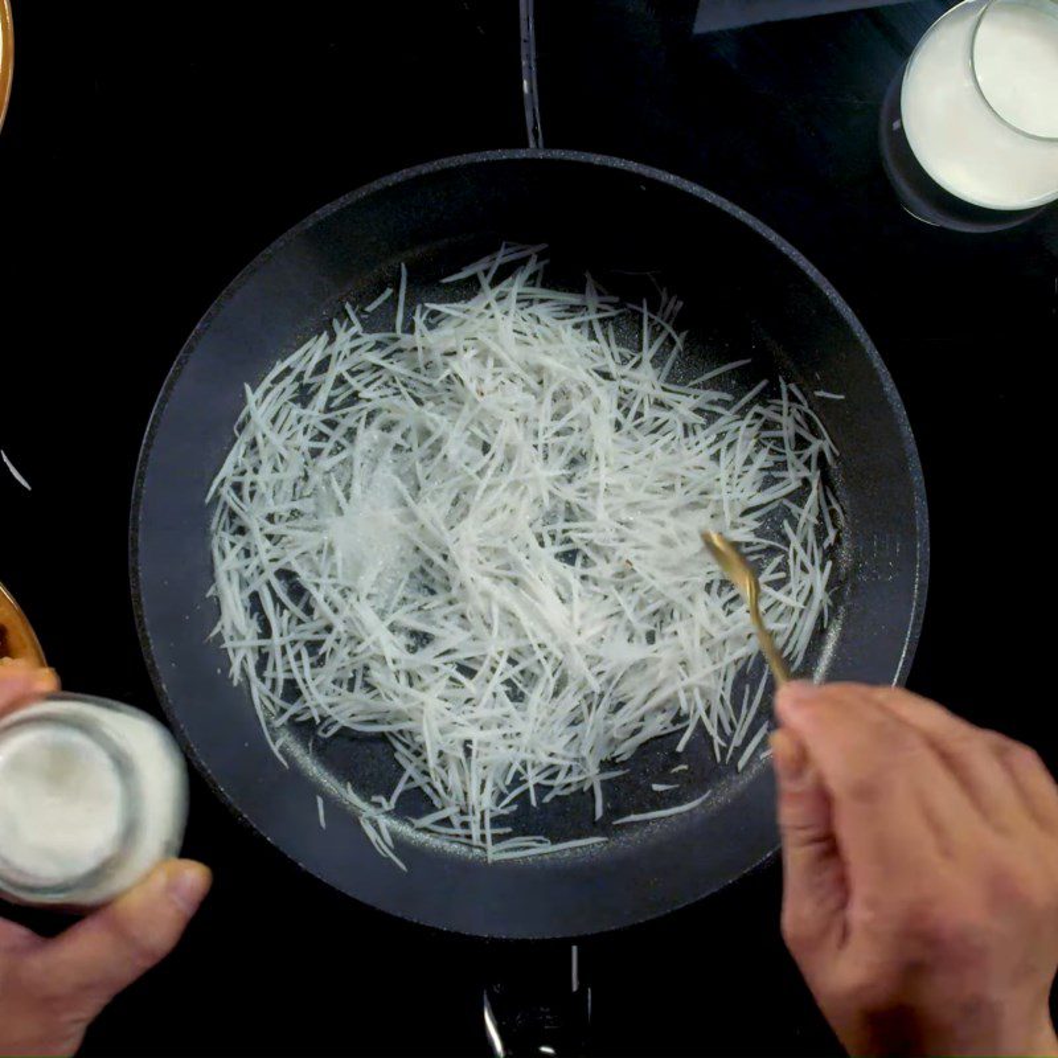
camera-to-gold spoon distance = 0.500 m.
the spot at pixel (x=397, y=611) distance from lens = 0.535 m.
camera range to the black frying pan = 0.555 m.
the spot at pixel (x=734, y=250) z-depth = 0.528 m.
camera range to the spot at pixel (x=651, y=73) = 0.563 m.
depth to the spot at pixel (x=73, y=319) = 0.559 m.
